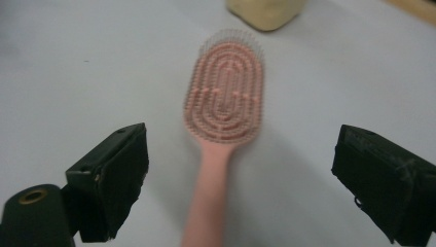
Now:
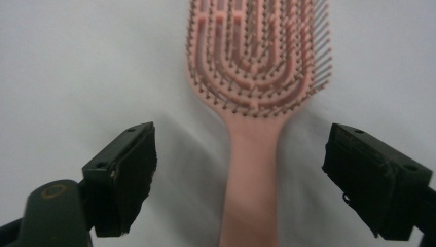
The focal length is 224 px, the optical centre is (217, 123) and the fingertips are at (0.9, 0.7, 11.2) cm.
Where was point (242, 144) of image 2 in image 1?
[207, 157]
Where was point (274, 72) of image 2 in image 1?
[232, 121]
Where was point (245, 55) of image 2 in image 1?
[217, 111]
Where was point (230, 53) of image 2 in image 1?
[209, 109]
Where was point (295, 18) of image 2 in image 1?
[250, 94]
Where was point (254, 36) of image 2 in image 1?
[224, 102]
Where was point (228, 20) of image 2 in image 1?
[211, 93]
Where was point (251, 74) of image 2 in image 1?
[219, 121]
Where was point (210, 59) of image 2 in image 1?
[197, 112]
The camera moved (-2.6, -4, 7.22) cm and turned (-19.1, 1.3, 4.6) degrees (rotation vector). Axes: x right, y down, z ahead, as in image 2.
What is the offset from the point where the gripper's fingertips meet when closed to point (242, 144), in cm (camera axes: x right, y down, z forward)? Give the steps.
In image 1: (207, 157)
Lens distortion: small
Corrected for the turn = (207, 157) rotated by (19.1, -1.3, -4.6) degrees = (202, 83)
Disparity in y = 83 − 144 = -61 px
Pixels from centre = 83 − 123 = -40 px
Depth = (focal length × move down − pixels from centre × move ahead) ÷ disparity = (224 × (-4) − (-40) × 7.22) ÷ (-61) = (-896 − (-288.8)) ÷ (-61) = -607.2 ÷ (-61) = 10.0 cm
Right of the camera = (x − centre x) × depth ÷ focal length = (242 − 217) × 10.0 ÷ 224 = 1.1 cm
Down from the camera = (y − centre y) × depth ÷ focal length = (144 − 123) × 10.0 ÷ 224 = 0.9 cm
Offset = (right, down, depth) − fingertips = (1.1, 0.9, 10.0) − (0.9, 0.7, 11.2) = (0.2, 0.2, -1.2) cm
Between the fingers? yes
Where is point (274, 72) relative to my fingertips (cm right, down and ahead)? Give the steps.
In image 1: (232, 121)
Lens distortion: small
Corrected for the turn = (232, 121) rotated by (19.1, -1.3, -4.6) degrees = (224, 42)
Disparity in x = 224 − 274 = -50 px
Pixels from centre = 224 − 217 = 7 px
Depth = (focal length × move right − pixels from centre × move ahead) ÷ disparity = (224 × (-2.6) − 7 × 7.22) ÷ (-50) = (-582.4 − 50.54) ÷ (-50) = -632.94 ÷ (-50) = 12.7 cm
Right of the camera = (x − centre x) × depth ÷ focal length = (274 − 217) × 12.7 ÷ 224 = 3.2 cm
Down from the camera = (y − centre y) × depth ÷ focal length = (72 − 123) × 12.7 ÷ 224 = -2.9 cm
Offset = (right, down, depth) − fingertips = (3.2, -2.9, 12.7) − (0.9, 0.7, 11.2) = (2.3, -3.6, 1.5) cm
Between the fingers? no
